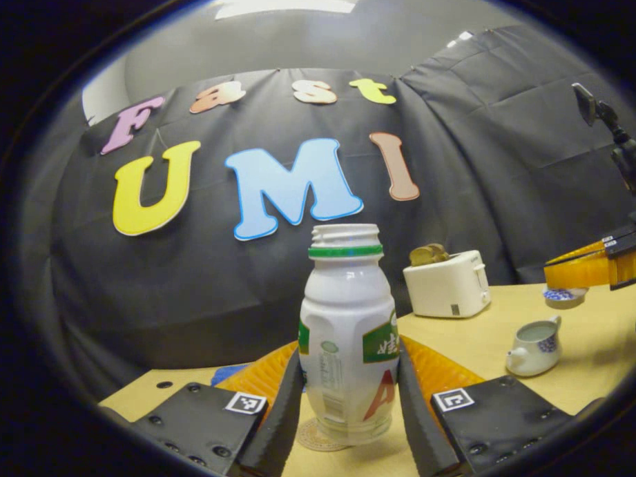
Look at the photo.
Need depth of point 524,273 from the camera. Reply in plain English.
Its depth is about 0.581 m.
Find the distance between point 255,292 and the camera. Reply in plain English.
0.558 m or so.
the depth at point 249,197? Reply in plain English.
About 0.611 m from the camera.
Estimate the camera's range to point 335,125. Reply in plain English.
0.775 m.
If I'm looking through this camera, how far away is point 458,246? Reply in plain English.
Point 458,246 sits about 0.760 m away.
